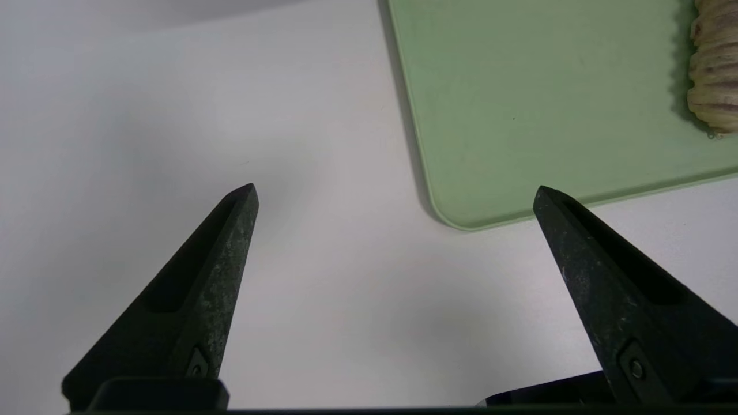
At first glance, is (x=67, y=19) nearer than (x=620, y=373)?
No

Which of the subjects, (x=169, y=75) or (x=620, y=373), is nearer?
(x=620, y=373)

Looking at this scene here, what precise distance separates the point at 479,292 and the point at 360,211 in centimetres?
12.3

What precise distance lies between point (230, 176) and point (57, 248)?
0.522 ft

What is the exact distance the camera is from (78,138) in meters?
0.315

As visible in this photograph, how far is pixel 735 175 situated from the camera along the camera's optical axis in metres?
0.318

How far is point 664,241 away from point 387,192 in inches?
9.68

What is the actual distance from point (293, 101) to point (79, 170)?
0.630ft

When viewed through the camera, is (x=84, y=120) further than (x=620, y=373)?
Yes

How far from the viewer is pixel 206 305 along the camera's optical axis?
0.281ft

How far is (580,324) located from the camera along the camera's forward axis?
0.318m

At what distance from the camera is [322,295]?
1.032 ft

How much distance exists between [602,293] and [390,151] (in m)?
0.244

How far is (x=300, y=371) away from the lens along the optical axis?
12.29 inches

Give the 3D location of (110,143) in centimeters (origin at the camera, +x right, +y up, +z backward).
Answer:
(-22.1, 5.7, -31.6)

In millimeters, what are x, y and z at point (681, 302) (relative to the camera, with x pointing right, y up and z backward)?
(64, -19, -75)

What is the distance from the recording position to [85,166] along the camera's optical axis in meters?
0.315

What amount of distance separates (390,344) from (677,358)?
26.6 centimetres

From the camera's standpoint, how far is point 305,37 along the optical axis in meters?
0.321

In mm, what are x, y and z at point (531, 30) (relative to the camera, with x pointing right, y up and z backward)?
(143, 157, -323)

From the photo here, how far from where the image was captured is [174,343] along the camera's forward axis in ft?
0.233
